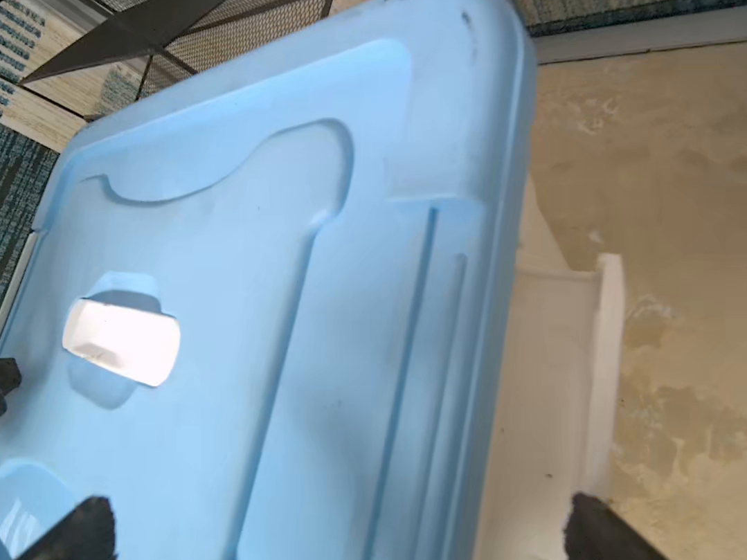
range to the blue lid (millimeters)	159
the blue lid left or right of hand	left
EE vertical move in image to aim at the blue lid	up
